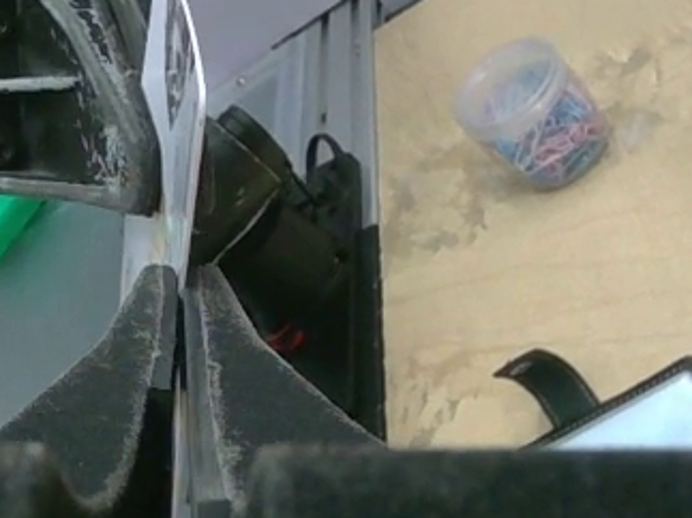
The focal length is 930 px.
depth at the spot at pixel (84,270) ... 76.1 centimeters.
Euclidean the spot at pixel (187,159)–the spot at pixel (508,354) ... 32.6 centimeters.
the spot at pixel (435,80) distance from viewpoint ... 61.7 centimeters.
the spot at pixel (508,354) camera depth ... 45.2 centimeters.
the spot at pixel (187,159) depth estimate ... 14.7 centimeters.
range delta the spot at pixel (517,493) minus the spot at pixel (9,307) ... -78.9 centimeters.
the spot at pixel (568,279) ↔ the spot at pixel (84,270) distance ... 44.3 centimeters.
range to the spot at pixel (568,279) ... 45.5 centimeters.
